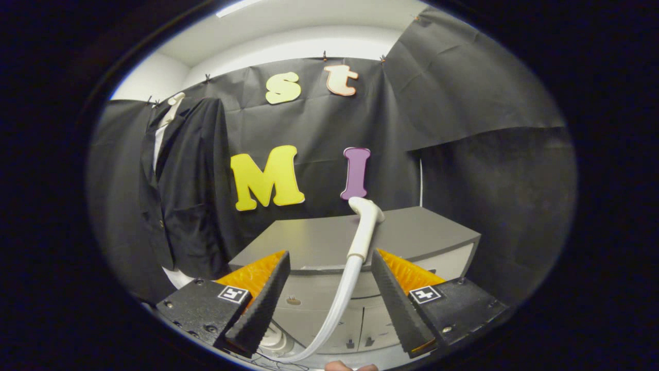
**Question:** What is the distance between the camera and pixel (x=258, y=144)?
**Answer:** 0.726 metres

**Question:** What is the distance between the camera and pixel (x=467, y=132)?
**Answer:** 0.373 metres

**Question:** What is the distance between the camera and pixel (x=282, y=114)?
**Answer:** 0.727 metres

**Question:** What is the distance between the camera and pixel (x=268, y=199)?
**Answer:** 0.764 metres

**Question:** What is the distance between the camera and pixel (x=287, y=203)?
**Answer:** 0.785 metres

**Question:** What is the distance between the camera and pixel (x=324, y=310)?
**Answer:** 0.258 metres

